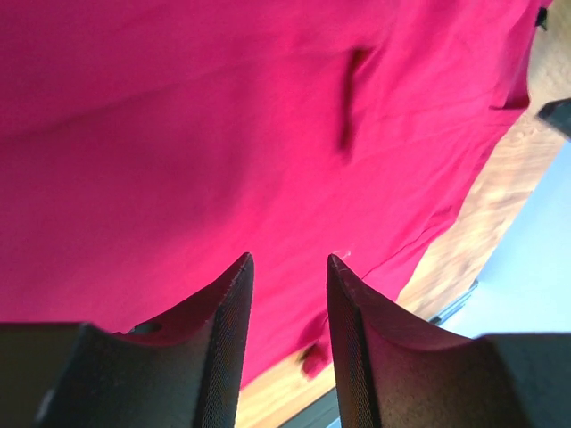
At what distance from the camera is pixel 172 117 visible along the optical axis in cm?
12.2

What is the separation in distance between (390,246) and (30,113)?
282mm

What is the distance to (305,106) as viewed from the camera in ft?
0.526

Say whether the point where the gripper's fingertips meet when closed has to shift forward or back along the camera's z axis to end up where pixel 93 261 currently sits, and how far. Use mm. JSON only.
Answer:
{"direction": "back", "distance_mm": 18}

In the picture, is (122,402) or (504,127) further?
(504,127)

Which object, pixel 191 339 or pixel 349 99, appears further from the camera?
pixel 349 99

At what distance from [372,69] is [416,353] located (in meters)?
0.157

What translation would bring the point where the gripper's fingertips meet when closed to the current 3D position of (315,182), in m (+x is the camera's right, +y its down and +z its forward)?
(0.014, -0.040, 0.047)

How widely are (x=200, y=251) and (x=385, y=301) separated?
0.099 metres

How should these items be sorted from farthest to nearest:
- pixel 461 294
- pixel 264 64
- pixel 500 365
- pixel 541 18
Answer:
pixel 461 294
pixel 541 18
pixel 264 64
pixel 500 365

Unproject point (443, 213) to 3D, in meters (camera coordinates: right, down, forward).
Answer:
(0.160, -0.003, 0.364)

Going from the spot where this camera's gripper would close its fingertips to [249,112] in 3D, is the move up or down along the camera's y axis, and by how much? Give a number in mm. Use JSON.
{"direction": "up", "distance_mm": 63}

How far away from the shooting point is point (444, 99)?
239 millimetres

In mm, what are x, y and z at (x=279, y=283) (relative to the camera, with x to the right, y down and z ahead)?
(-8, 44, 228)

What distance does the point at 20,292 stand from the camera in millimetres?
119

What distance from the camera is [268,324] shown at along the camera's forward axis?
0.248m

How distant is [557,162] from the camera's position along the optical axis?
2.217 ft

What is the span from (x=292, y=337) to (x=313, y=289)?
53 millimetres

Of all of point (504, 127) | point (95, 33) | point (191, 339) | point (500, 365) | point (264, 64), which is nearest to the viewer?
point (500, 365)

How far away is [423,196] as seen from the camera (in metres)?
0.310

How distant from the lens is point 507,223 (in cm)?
67.2

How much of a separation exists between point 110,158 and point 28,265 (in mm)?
46

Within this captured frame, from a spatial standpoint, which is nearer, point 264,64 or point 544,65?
point 264,64

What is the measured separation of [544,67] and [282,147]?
34.4 centimetres

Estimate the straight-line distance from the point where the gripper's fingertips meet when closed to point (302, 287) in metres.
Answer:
0.107

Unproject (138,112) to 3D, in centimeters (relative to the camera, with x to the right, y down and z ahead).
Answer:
(-5.0, -3.4, 11.3)

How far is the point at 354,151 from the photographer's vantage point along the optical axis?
0.199 m
